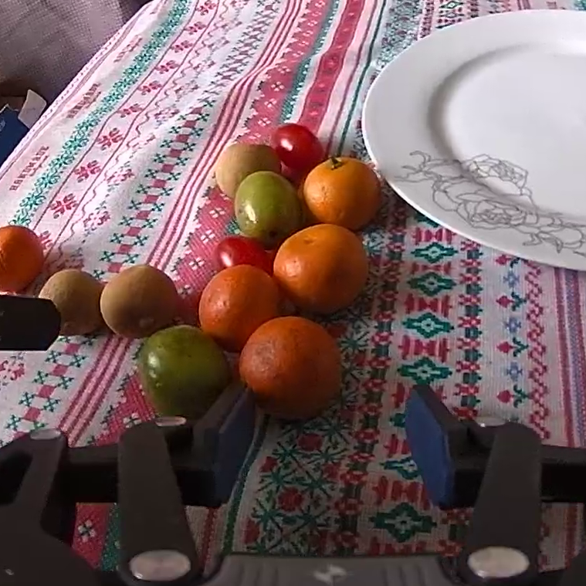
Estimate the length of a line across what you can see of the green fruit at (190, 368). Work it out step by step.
Actual size ≈ 2.8 cm
Edges: (144, 392), (224, 352)
Size in pixels = √((224 − 144)² + (392 − 352)²) = 89 px
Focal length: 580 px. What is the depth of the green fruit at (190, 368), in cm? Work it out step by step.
Distance = focal length × actual size ÷ size in pixels = 580 × 2.8 ÷ 89 = 18.2 cm
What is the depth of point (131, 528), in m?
0.063
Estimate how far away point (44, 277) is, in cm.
24.8
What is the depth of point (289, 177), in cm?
26.0
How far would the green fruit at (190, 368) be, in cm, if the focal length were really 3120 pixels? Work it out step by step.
Distance = focal length × actual size ÷ size in pixels = 3120 × 2.8 ÷ 89 = 98.2 cm
